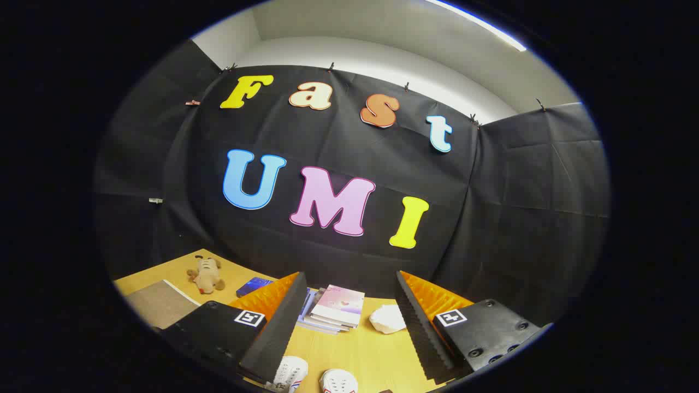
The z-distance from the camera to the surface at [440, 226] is 92.5 cm.
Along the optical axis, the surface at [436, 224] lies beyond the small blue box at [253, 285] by 35.9 cm.
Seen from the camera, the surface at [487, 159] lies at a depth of 91.3 cm.
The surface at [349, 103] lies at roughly 84.6 cm from the camera.
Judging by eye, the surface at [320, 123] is 82.7 cm from the camera.
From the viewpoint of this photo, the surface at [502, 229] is 72.4 cm away.
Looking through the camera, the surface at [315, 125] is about 82.6 cm away.
